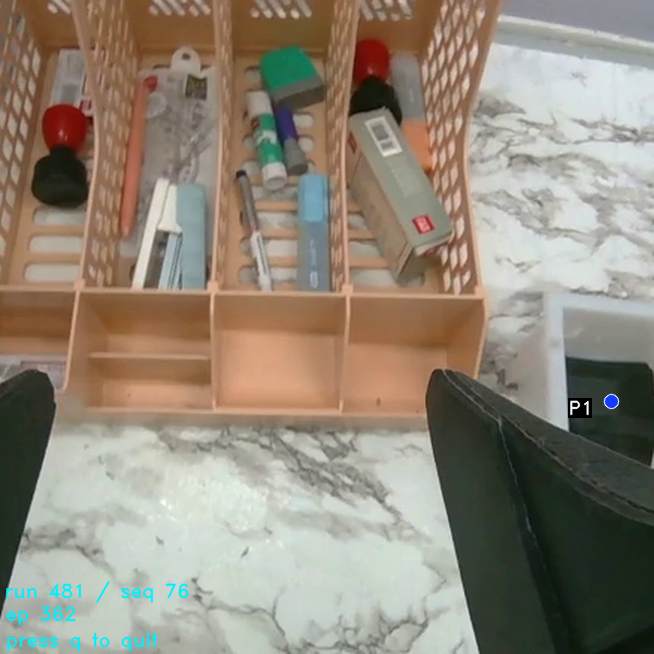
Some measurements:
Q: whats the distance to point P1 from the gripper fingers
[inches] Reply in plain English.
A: Close to 15.1 inches.
